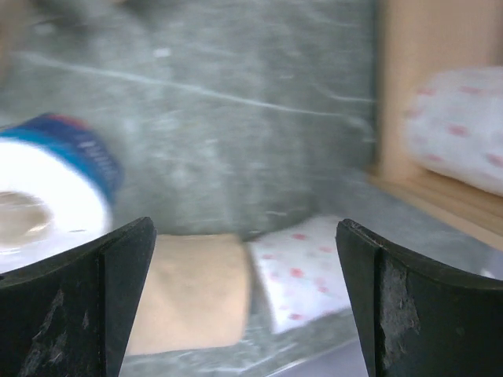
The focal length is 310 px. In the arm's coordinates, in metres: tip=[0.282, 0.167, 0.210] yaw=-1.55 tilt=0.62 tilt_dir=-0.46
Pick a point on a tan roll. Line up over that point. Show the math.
Tan roll: at (194, 301)
Spot straight below the gripper: (195, 141)
Offset right in the image ≈ -0.022 m
Offset up in the image ≈ -0.126 m
Image right, in the arm's axes = (cos(yaw), sin(yaw)) = (cos(-1.55), sin(-1.55)) = (0.021, -1.000)
Image up, in the arm's axes = (-sin(yaw), cos(yaw)) = (1.000, 0.021)
Move = offset right * image right + offset up * image up = -0.022 * (0.021, -1.000) + (-0.126) * (1.000, 0.021) = (-0.126, 0.019) m
New position = tip + move = (0.282, 0.167) + (-0.126, 0.019) = (0.156, 0.186) m
Distance to move = sqrt((-0.126)^2 + 0.019^2) = 0.127 m
Lined up already (within 0.02 m)? 0.127 >= 0.02, so no
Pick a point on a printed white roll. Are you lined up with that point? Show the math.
Printed white roll: at (56, 192)
Spot straight below the gripper: (195, 141)
Offset right in the image ≈ -0.106 m
Offset up in the image ≈ -0.006 m
Image right, in the arm's axes = (cos(yaw), sin(yaw)) = (cos(-1.55), sin(-1.55)) = (0.021, -1.000)
Image up, in the arm's axes = (-sin(yaw), cos(yaw)) = (1.000, 0.021)
Move = offset right * image right + offset up * image up = -0.106 * (0.021, -1.000) + (-0.006) * (1.000, 0.021) = (-0.008, 0.106) m
New position = tip + move = (0.282, 0.167) + (-0.008, 0.106) = (0.274, 0.273) m
Distance to move = sqrt((-0.008)^2 + 0.106^2) = 0.106 m
Lined up (within 0.02 m)? 0.106 >= 0.02, so no
